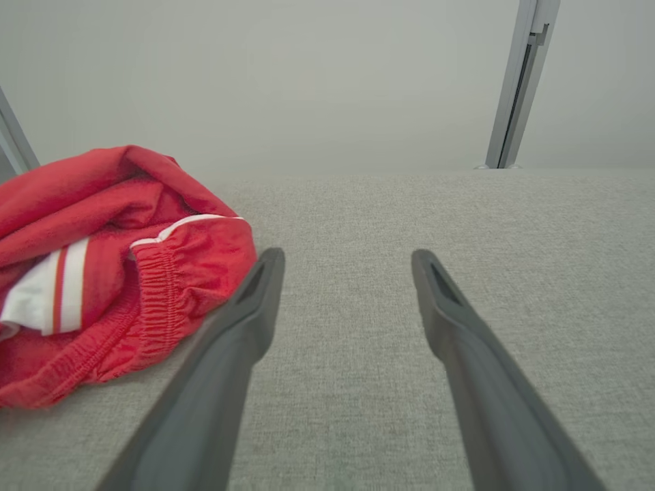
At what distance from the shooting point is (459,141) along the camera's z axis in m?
0.659

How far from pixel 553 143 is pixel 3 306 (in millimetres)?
824

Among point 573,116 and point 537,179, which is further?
point 573,116

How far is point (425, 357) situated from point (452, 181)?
239mm

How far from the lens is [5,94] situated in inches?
26.49

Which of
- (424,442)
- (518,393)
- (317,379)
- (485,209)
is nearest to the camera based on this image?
(518,393)

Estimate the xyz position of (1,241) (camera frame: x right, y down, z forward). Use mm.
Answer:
(-170, -2, 182)

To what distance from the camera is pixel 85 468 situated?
0.527 ft

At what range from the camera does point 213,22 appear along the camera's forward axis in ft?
1.865

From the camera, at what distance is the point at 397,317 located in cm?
20.8

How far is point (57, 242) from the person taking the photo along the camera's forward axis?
189 millimetres

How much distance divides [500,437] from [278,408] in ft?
0.458

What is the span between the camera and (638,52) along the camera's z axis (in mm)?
522

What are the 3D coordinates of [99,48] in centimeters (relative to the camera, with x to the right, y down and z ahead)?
(-40.7, -35.4, 60.8)

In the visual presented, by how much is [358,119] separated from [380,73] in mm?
94

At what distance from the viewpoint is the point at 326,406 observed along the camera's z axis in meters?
0.170

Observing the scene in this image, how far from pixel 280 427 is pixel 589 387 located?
158 millimetres

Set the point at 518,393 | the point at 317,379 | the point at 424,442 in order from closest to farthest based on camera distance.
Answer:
the point at 518,393 → the point at 424,442 → the point at 317,379

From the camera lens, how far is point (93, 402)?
186mm

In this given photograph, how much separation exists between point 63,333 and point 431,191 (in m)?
0.313

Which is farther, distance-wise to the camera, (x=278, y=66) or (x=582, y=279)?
(x=278, y=66)

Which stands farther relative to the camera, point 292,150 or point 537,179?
point 292,150

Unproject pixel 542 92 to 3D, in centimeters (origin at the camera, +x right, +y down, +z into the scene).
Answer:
(40.6, -29.1, 58.6)
